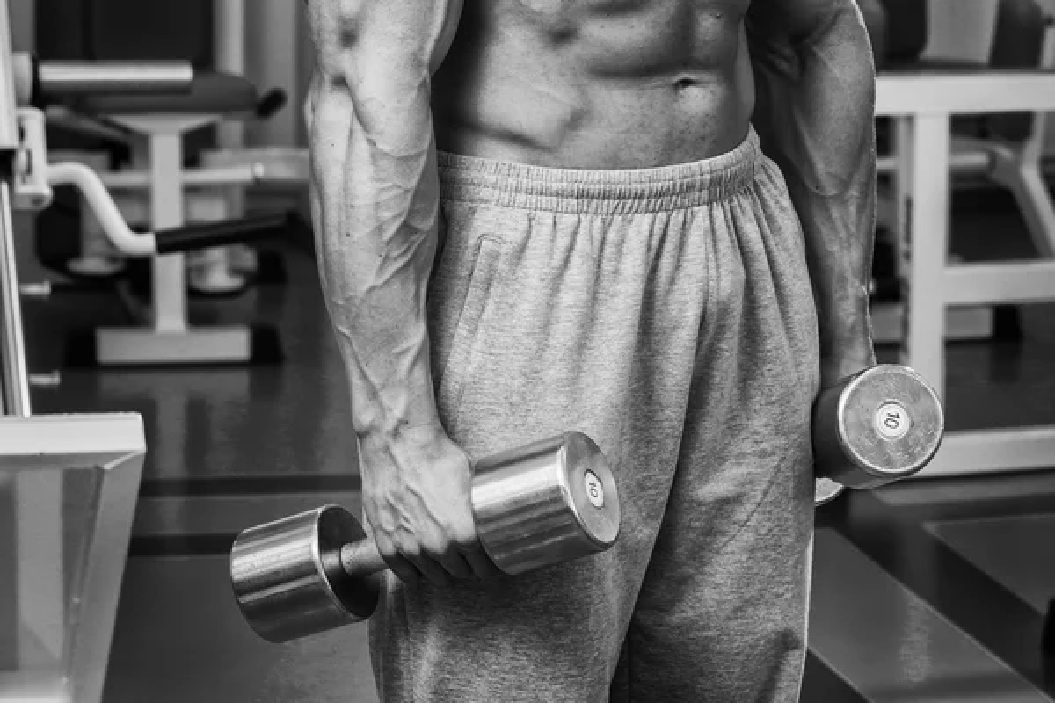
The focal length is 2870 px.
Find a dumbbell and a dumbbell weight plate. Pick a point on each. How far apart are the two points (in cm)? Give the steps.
Dumbbell: at (350, 563), depth: about 247.9 cm
Dumbbell weight plate: at (299, 575), depth: about 246.6 cm
Difference across the image: about 4.4 cm
Depth difference = 247.9 - 246.6 = 1.3 cm
Distance = sqrt(difference across the image^2 + depth difference^2) = sqrt(4.4^2 + 1.3^2) = 4.6 cm
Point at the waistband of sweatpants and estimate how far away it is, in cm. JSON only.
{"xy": [598, 185], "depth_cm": 246.2}
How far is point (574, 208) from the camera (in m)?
2.462
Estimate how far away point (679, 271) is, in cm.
249.9
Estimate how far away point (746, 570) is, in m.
2.577
